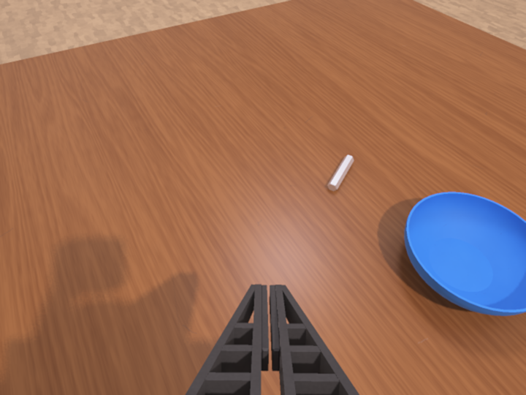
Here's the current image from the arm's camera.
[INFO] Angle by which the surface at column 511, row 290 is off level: 32 deg
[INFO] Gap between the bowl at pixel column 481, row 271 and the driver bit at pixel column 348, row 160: 65 mm
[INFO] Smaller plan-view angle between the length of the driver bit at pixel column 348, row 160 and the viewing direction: 29 deg
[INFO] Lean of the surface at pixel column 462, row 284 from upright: 90 deg
